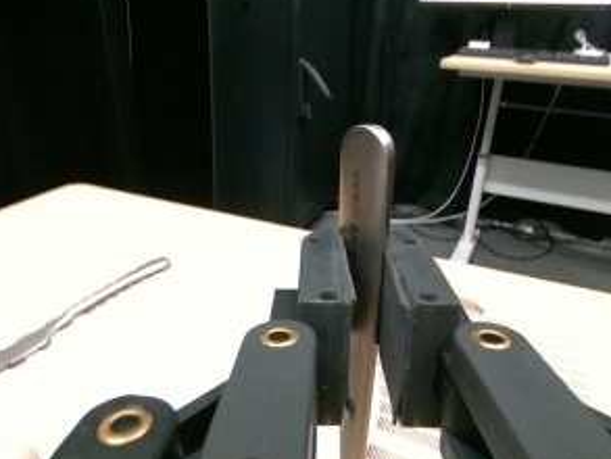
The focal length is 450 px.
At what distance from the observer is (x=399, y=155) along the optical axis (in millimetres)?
2037

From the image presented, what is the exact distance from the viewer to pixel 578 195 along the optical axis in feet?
5.034

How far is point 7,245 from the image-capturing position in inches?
19.24

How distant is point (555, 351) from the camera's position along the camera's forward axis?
335mm

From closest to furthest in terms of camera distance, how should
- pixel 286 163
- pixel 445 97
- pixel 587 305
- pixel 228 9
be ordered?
pixel 587 305
pixel 228 9
pixel 286 163
pixel 445 97

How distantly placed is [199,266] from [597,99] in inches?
66.47

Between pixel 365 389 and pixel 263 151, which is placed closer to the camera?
pixel 365 389

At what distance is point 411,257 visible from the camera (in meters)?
0.092

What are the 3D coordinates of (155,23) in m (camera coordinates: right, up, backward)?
(-0.441, 0.605, -1.352)

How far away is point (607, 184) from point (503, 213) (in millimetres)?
507

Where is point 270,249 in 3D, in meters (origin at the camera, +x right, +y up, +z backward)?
(-0.037, -0.021, -0.483)

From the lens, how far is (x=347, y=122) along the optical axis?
1.996m

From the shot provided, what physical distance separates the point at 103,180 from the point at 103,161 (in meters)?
0.070

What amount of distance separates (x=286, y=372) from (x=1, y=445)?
0.290m

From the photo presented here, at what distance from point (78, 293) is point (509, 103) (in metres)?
1.558

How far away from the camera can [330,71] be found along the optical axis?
5.684 feet

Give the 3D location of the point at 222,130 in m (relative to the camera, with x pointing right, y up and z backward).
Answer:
(-0.263, 0.314, -1.451)

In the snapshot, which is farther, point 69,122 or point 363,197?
point 69,122

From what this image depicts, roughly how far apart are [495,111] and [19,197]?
154.3 centimetres

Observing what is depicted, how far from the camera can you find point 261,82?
149.2 centimetres

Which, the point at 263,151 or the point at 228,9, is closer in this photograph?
the point at 228,9

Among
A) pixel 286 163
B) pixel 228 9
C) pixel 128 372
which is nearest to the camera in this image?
pixel 128 372

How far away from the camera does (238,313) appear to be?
14.66 inches
